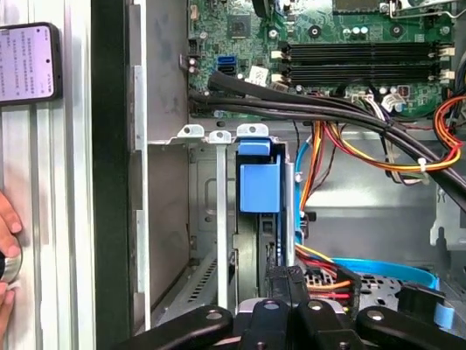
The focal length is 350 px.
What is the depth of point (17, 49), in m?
0.349
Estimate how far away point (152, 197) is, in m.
0.250
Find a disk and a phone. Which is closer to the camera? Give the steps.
Disk: at (255, 184), depth ≈ 18.8 cm
Phone: at (21, 61), depth ≈ 34.9 cm
Comparison: 18.8 < 34.9
Closer: disk
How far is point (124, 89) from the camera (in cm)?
17.6
